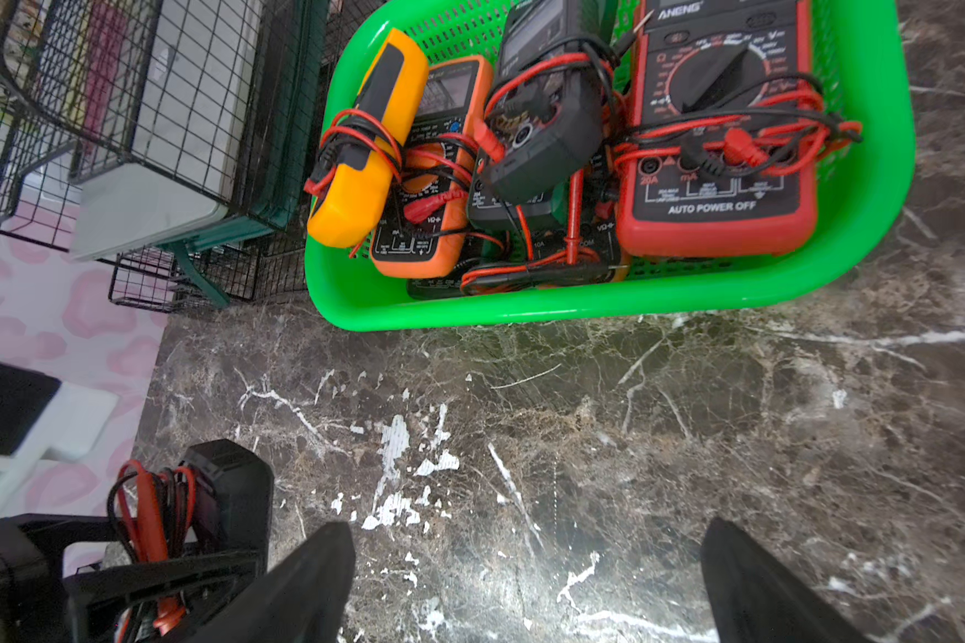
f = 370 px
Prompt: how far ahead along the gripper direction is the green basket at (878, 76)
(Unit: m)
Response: 0.136

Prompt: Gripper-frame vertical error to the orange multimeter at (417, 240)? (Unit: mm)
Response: up 22

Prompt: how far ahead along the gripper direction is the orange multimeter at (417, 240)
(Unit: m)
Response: 0.211

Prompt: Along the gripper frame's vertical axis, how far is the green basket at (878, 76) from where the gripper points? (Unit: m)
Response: up 0.109

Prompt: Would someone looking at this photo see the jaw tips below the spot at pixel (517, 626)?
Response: no

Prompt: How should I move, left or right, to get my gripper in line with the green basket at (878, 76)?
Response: right

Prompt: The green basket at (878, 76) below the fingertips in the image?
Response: no

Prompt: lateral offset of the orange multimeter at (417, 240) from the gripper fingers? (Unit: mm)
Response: left 82

